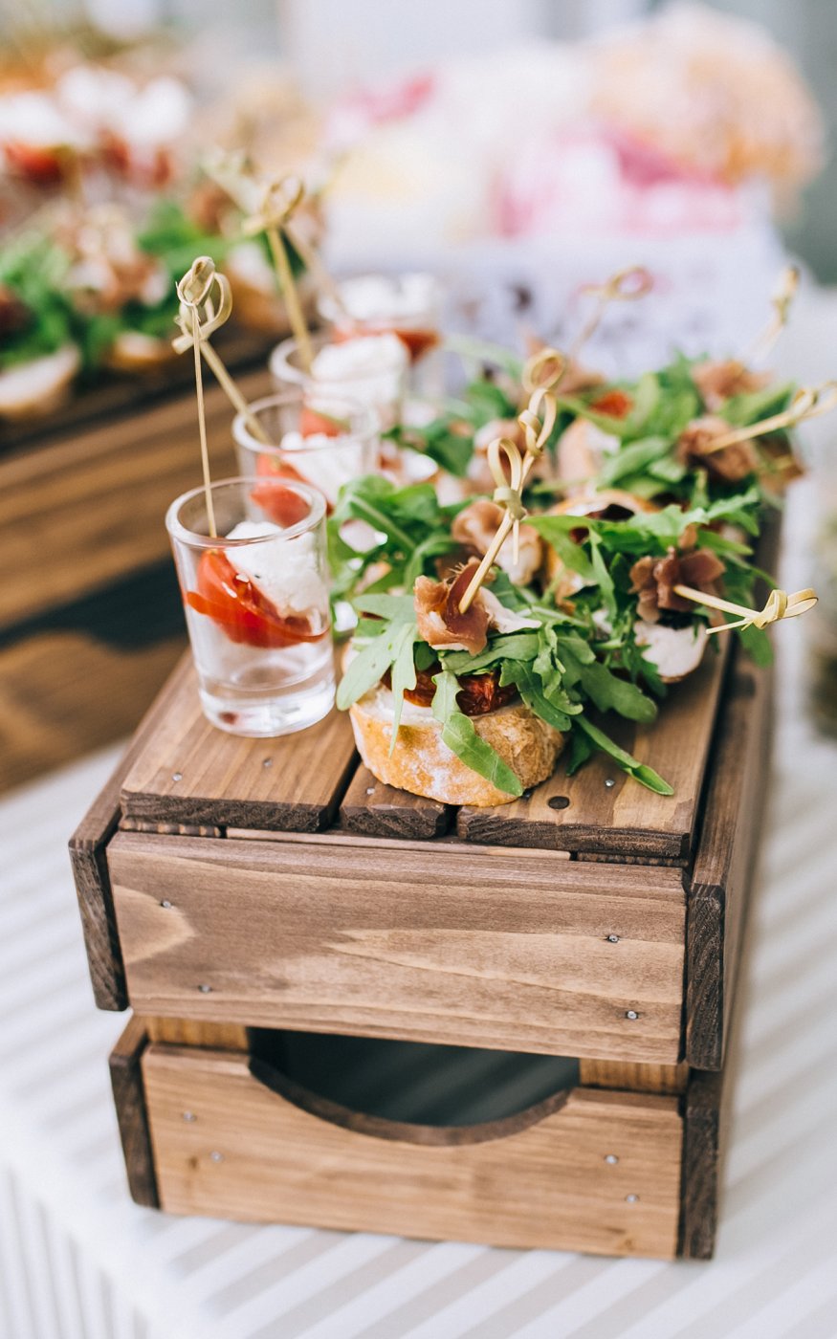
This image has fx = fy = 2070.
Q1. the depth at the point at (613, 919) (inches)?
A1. 21.8 inches.

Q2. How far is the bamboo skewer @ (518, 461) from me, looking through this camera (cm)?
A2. 54.3 centimeters.

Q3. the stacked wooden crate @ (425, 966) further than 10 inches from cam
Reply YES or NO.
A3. YES.

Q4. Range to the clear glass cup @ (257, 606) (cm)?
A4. 58.1 centimeters.

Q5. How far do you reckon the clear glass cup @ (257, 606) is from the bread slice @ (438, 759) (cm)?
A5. 6.8 centimeters.

